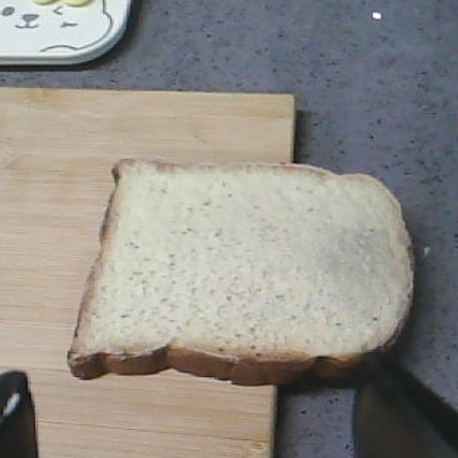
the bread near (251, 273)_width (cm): 13.5
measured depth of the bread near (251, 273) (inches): 12.2
